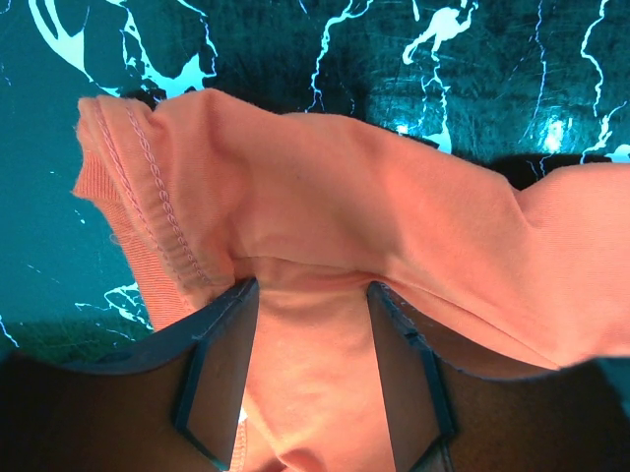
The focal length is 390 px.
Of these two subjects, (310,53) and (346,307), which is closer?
(310,53)

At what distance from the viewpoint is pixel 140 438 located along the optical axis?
0.06 m

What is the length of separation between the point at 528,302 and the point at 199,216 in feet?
0.43

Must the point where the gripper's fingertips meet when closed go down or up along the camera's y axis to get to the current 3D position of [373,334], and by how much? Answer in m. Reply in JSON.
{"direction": "down", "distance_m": 0.019}

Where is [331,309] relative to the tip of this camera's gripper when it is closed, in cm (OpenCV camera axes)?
(0.8, 0.8, 0.4)

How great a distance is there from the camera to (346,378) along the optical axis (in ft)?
0.55

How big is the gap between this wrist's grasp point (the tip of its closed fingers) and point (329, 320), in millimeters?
16

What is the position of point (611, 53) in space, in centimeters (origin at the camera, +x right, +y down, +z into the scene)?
(9.4, -6.0, 12.2)

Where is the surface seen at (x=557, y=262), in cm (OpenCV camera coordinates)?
(9.3, 0.9, 14.6)

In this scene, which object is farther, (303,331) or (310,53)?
(303,331)

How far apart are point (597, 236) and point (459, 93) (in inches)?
3.02

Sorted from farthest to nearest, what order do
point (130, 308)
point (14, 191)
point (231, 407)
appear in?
1. point (130, 308)
2. point (14, 191)
3. point (231, 407)

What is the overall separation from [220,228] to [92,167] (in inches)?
1.72

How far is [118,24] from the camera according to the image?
0.11 metres

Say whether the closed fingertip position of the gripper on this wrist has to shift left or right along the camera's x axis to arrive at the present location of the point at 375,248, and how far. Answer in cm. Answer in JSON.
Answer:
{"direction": "right", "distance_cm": 2.4}

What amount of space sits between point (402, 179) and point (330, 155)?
0.086 feet

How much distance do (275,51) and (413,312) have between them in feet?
0.29

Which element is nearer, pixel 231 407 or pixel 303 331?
pixel 231 407

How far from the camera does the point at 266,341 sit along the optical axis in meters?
0.16

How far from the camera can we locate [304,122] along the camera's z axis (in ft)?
0.40

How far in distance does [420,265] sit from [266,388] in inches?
3.40

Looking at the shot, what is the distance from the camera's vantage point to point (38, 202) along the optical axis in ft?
0.44

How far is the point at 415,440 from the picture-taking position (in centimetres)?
8.3

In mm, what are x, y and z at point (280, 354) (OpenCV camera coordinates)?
(-15, 48, 161)

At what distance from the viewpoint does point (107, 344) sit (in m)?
0.16

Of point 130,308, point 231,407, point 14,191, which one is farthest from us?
point 130,308

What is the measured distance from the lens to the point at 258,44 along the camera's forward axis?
0.384ft
